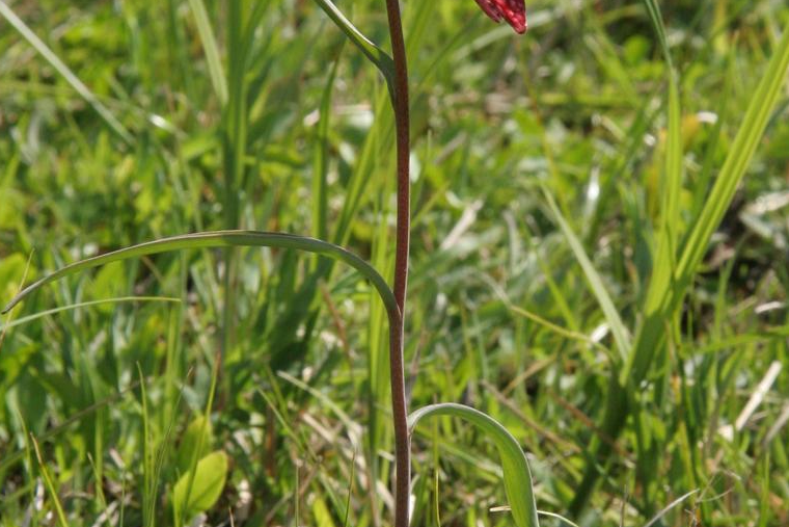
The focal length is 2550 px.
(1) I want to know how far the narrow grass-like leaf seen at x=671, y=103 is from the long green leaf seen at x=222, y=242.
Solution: Looks like 207 mm.
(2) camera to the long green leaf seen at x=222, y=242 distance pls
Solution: Approximately 430 mm.
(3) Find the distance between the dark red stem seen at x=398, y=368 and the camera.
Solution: Approximately 447 mm.
